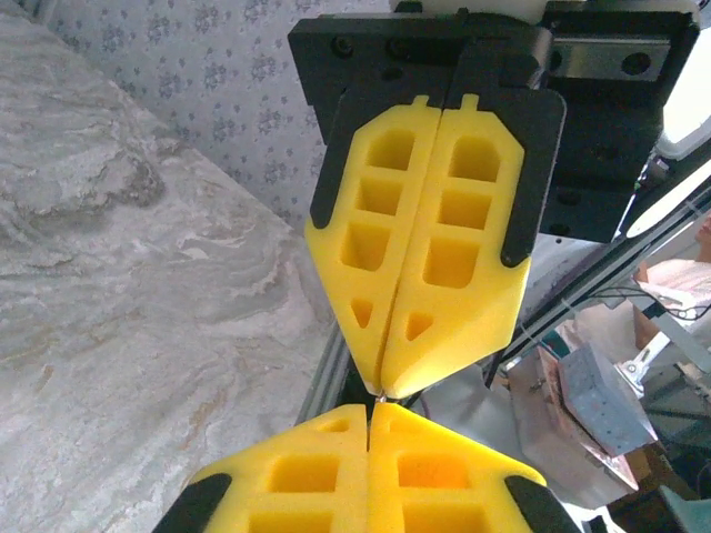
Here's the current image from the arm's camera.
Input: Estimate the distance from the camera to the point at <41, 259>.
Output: Roughly 15.2 in.
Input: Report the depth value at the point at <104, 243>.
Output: Roughly 17.7 in.
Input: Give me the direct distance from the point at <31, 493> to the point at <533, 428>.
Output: Roughly 25.6 in.
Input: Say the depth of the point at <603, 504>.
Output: Roughly 27.1 in.
